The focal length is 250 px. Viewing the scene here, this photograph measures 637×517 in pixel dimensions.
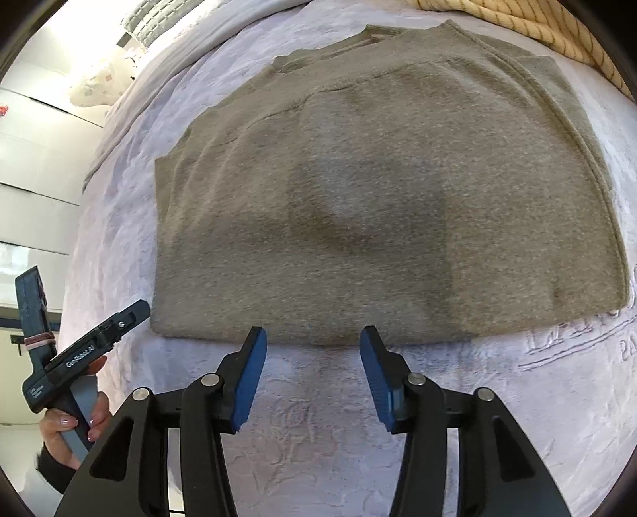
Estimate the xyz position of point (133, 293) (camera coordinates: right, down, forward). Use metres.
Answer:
(-0.231, 0.028, 0.255)

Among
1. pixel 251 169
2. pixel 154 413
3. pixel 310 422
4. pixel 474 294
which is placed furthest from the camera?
pixel 251 169

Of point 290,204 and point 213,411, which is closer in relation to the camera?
point 213,411

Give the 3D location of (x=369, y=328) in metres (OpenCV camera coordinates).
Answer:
(0.027, 0.027, 0.112)

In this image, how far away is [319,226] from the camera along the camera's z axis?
154 mm

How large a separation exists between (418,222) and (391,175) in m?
0.034

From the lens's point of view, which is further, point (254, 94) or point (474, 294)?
point (254, 94)

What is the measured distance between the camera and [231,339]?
0.569ft

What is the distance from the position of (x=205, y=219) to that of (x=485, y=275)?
0.217 metres

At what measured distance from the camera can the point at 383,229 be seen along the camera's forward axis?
5.36 inches

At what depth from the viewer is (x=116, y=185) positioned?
0.343 metres

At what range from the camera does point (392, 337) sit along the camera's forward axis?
126 millimetres

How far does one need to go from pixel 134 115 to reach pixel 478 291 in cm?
76.0

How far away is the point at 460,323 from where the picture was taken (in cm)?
11.0

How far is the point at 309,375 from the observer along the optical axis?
144 millimetres

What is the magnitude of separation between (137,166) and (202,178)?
233 millimetres

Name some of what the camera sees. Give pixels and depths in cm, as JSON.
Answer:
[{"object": "sweater", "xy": [378, 191], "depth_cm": 13.9}]

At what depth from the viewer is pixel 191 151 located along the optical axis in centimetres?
24.0
